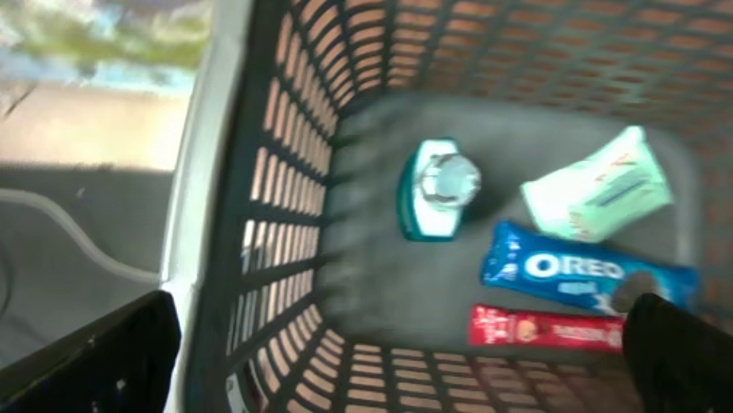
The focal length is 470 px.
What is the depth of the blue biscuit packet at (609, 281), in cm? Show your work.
Actual span ~ 19.6 cm
Opposite edges: (490, 251), (690, 302)
Span in pixels = sqrt((690 - 490)**2 + (302 - 251)**2) = 206 px
Distance from the camera = focal length * actual span / span in pixels = 470 * 19.6 / 206 = 44.7 cm
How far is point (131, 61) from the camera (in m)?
0.94
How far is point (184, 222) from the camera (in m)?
0.18
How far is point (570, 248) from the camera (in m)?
0.42
